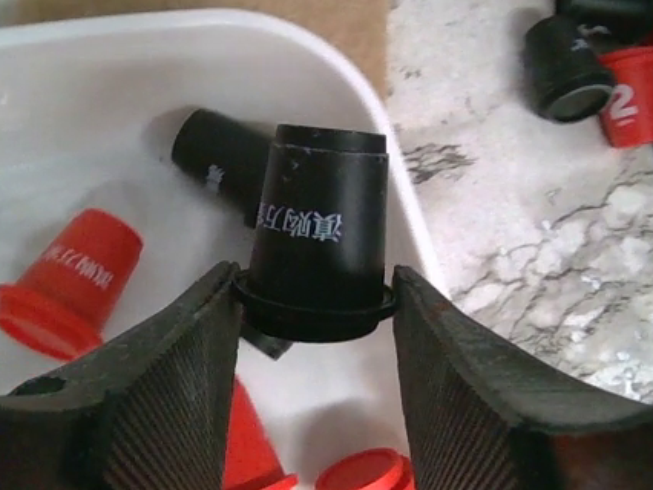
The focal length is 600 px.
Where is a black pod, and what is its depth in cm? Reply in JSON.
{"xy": [311, 287], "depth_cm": 11.9}
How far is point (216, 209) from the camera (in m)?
0.228
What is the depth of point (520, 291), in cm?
25.6
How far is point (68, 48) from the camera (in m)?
0.172
